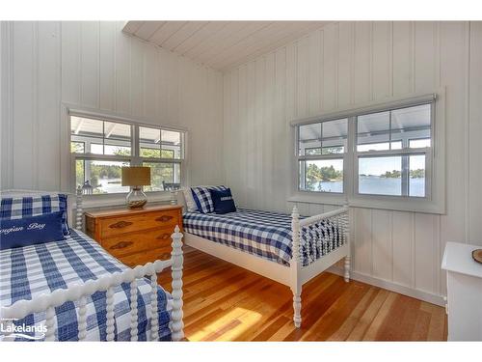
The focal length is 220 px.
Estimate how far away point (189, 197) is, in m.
3.207
